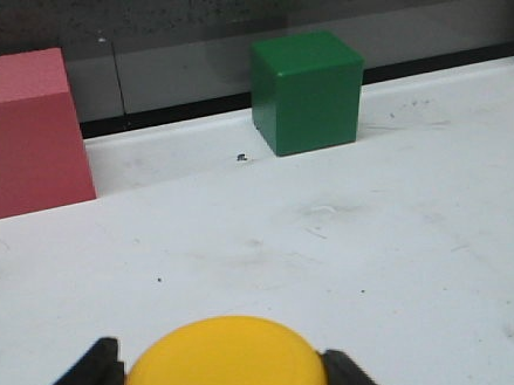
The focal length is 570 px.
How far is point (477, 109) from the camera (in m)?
0.35
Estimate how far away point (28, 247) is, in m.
0.27
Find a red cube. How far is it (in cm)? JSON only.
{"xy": [6, 116], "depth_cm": 26.3}
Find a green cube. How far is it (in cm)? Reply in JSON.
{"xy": [308, 73], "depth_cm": 29.8}
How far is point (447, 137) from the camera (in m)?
0.33
